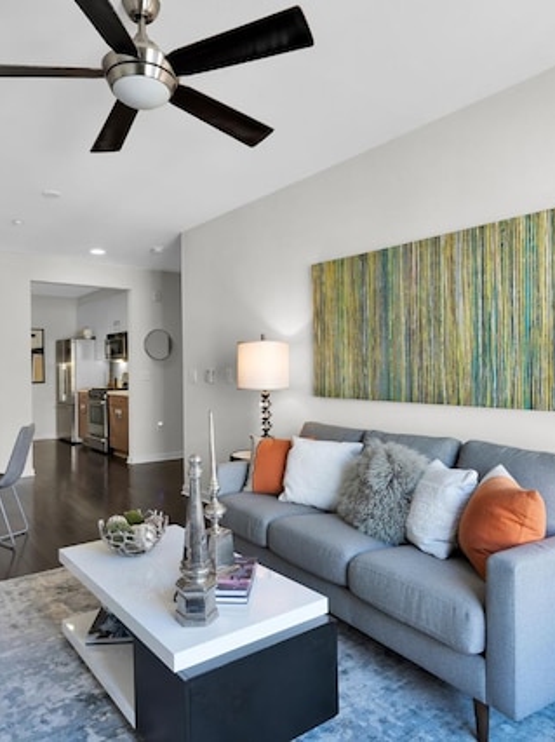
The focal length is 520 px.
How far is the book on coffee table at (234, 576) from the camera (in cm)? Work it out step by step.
Endpoints: (236, 553), (236, 604)
True size ≈ 17.6 cm
Size in pixels = 604 - 553 = 51 px
Depth = focal length * true size / size in pixels = 520 * 17.6 / 51 = 179.5 cm
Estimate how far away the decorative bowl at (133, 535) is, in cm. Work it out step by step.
Endpoints: (100, 538), (168, 520)
True size ≈ 30.5 cm
Size in pixels = sqrt((168 - 100)^2 + (538 - 520)^2) = 70 px
Depth = focal length * true size / size in pixels = 520 * 30.5 / 70 = 226.6 cm
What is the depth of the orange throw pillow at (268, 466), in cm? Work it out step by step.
Endpoints: (274, 437), (263, 494)
True size ≈ 36.1 cm
Size in pixels = sqrt((274 - 263)^2 + (494 - 437)^2) = 58 px
Depth = focal length * true size / size in pixels = 520 * 36.1 / 58 = 323.7 cm
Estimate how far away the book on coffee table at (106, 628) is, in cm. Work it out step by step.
Endpoints: (86, 636), (131, 637)
True size ≈ 19.5 cm
Size in pixels = sqrt((131 - 86)^2 + (637 - 636)^2) = 45 px
Depth = focal length * true size / size in pixels = 520 * 19.5 / 45 = 225.3 cm
